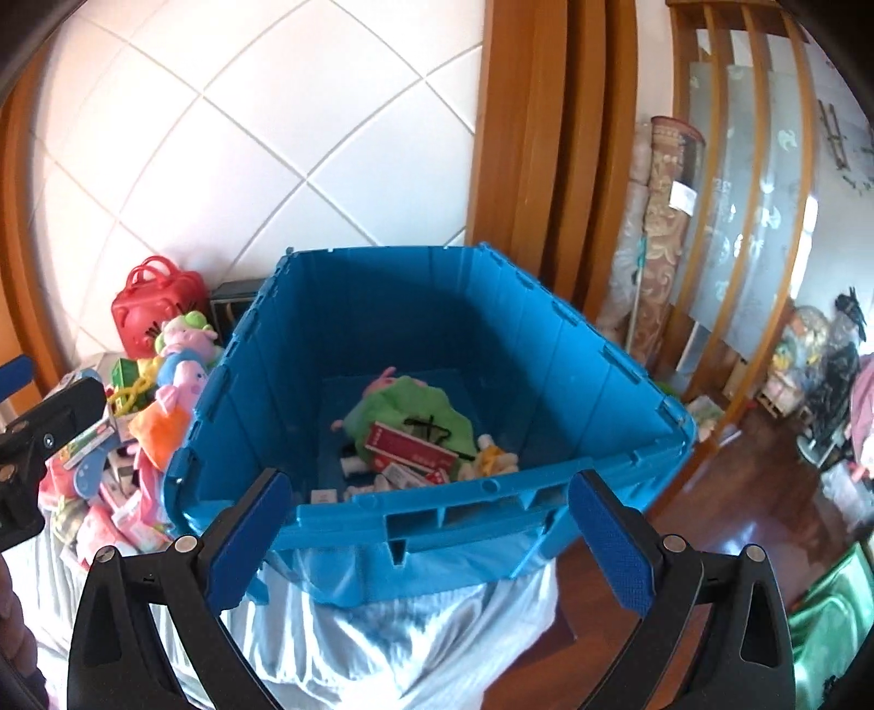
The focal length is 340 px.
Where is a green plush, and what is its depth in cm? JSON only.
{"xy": [405, 397], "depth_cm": 57.4}
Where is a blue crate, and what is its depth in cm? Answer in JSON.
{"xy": [462, 321], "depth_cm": 73.0}
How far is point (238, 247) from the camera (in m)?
0.751
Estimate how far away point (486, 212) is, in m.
0.795
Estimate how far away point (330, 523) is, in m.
0.175
